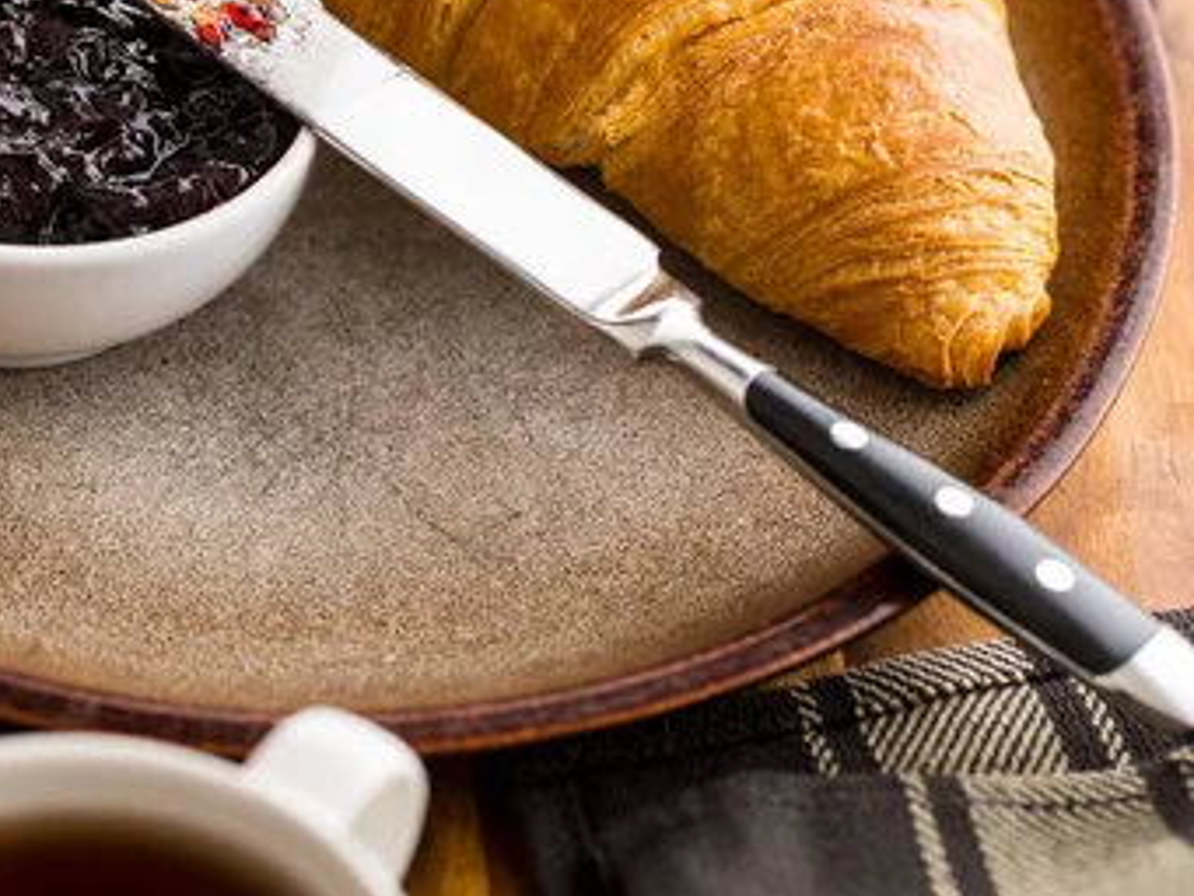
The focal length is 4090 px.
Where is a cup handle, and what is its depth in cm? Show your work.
Location: (344, 782)
Opposite edges: (267, 736), (421, 827)
Apparent span = sqrt((421 - 267)**2 + (827 - 736)**2) = 179 px
Physical span ~ 1.9 cm
Depth = focal length * physical span / apparent span = 4090 * 1.9 / 179 = 43.4 cm
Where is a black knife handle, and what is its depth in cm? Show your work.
Location: (954, 530)
Opposite edges: (747, 390), (1132, 652)
Apparent span = sqrt((1132 - 747)**2 + (652 - 390)**2) = 466 px
Physical span ~ 5.7 cm
Depth = focal length * physical span / apparent span = 4090 * 5.7 / 466 = 50.0 cm
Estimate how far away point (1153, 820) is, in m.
0.486
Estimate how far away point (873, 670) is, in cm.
51.5
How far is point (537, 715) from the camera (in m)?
0.490
